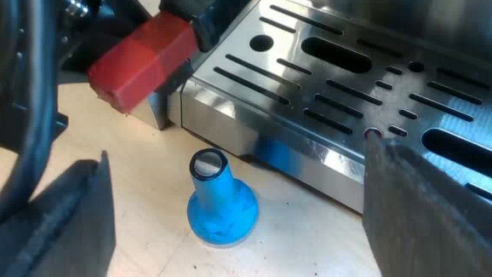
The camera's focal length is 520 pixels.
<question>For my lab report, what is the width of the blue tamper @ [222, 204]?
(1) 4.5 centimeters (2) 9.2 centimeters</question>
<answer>(1) 4.5 centimeters</answer>
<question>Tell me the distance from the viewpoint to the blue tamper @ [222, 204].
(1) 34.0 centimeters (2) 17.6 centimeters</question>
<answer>(1) 34.0 centimeters</answer>
